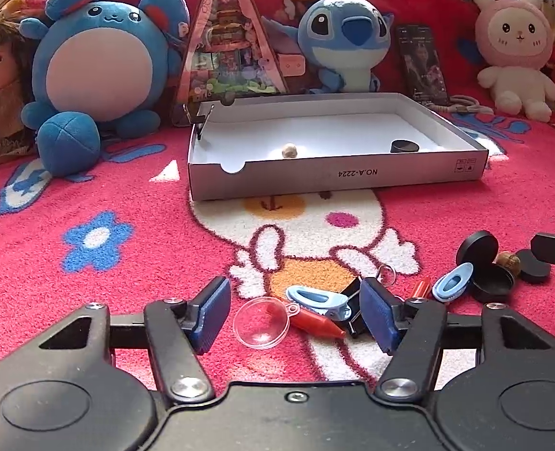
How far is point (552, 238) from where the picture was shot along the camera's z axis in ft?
0.573

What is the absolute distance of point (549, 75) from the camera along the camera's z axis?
556 millimetres

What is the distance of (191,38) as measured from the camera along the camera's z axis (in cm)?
43.6

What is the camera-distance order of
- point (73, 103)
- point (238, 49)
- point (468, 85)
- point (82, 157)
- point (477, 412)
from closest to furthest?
point (477, 412)
point (82, 157)
point (73, 103)
point (238, 49)
point (468, 85)

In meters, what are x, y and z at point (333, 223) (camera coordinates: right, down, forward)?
(0.044, -0.001, 0.281)

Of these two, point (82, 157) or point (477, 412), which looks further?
point (82, 157)

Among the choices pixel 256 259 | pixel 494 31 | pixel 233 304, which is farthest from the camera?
pixel 494 31

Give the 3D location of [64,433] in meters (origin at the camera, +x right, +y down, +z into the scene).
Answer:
(-0.036, 0.035, 0.044)

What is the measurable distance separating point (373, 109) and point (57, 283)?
1.559ft

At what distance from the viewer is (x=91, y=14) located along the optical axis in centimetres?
37.2

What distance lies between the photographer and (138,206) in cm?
30.5

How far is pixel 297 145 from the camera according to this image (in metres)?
0.405

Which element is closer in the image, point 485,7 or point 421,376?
point 421,376

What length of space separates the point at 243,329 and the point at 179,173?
21.4 centimetres

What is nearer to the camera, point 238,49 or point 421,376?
point 421,376

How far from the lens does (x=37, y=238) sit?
0.861 feet

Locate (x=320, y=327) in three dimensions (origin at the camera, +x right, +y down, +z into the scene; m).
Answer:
(0.023, 0.055, 0.188)

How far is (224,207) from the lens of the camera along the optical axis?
0.999ft

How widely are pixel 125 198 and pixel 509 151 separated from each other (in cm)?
46.9

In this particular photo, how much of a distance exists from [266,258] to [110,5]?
420 millimetres

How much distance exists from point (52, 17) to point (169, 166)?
29.3 centimetres

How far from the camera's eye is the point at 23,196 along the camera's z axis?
1.054 ft

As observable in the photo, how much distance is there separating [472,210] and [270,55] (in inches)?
13.41
